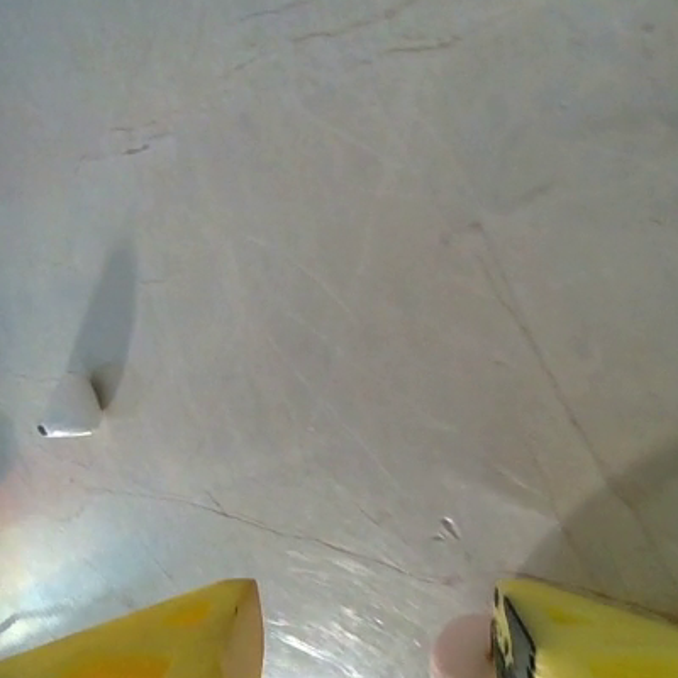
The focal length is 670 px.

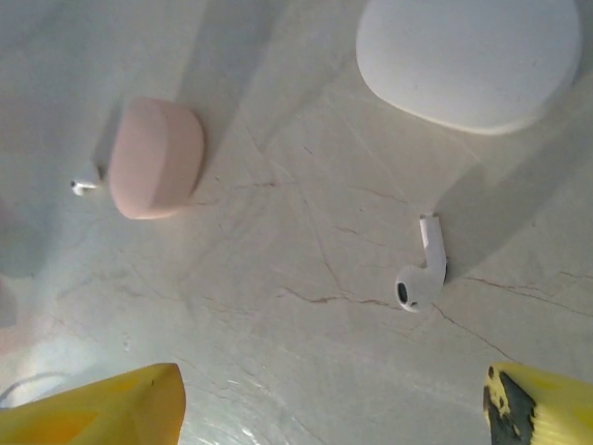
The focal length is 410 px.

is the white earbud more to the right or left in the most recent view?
right

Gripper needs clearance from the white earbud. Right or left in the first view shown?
right

